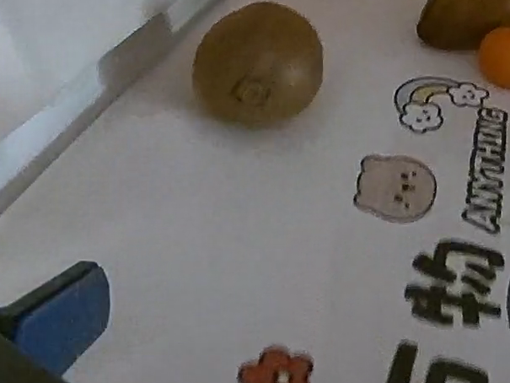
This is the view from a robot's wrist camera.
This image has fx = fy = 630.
The kiwi at column 258, row 62 is at a depth of 0.252 m.
The width of the kiwi at column 258, row 62 is 0.058 m.
